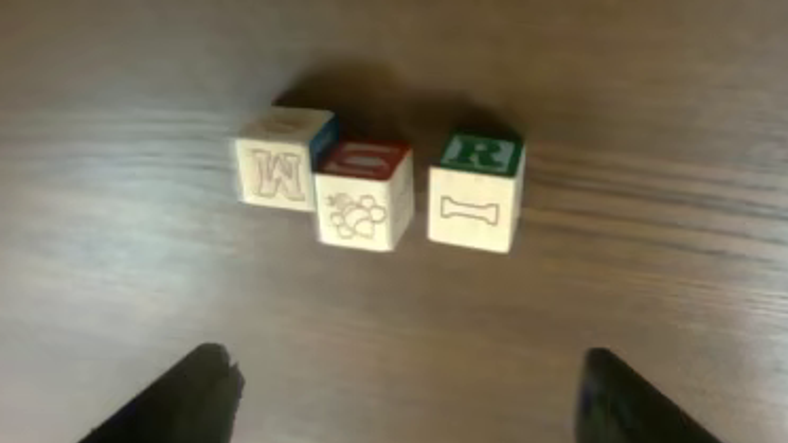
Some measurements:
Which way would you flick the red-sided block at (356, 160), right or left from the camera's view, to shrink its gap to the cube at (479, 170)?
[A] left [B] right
[B]
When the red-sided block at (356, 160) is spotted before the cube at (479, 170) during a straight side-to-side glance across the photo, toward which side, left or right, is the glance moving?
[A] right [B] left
[A]
